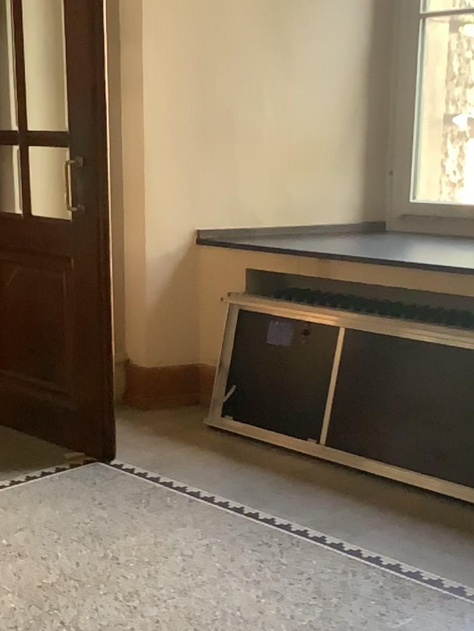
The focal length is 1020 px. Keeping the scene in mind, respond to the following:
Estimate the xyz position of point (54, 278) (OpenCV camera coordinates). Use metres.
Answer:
(-0.82, -0.17, 4.59)

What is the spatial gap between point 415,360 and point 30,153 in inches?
77.3

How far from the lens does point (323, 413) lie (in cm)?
466

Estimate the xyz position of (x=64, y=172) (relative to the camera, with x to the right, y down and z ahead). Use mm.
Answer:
(-757, -624, 4473)

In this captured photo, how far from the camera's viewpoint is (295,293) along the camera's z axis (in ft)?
16.1

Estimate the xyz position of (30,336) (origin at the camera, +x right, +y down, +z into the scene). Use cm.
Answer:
(-97, 10, 477)

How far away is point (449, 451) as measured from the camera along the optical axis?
4230mm

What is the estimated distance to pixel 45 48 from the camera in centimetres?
455

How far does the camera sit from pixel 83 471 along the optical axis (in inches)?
173

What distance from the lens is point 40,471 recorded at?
14.3 ft

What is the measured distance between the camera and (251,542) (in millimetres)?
3675

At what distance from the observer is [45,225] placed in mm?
4615

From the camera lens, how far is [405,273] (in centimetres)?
464
